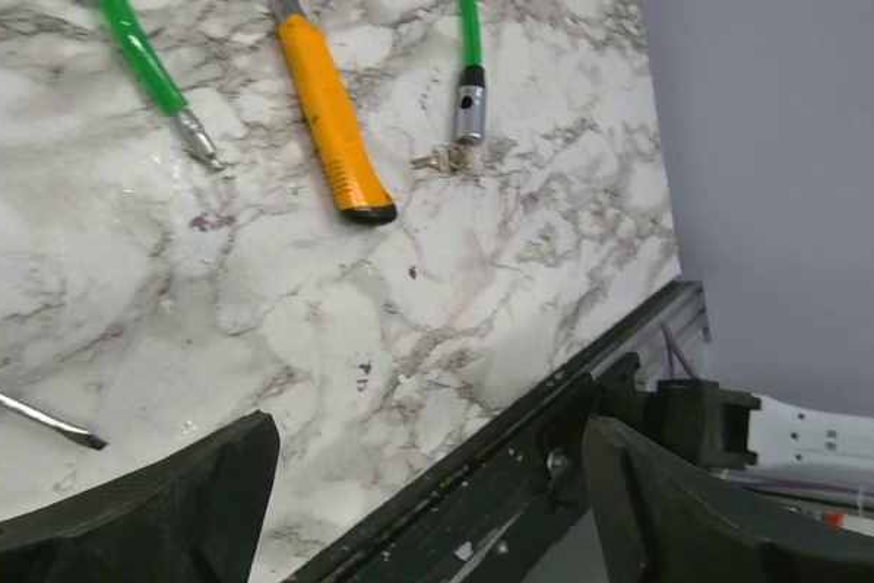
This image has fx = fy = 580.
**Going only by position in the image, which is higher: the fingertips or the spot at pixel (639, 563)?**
the fingertips

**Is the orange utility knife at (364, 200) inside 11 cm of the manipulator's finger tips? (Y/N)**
N

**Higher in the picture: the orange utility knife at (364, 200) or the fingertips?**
the orange utility knife at (364, 200)

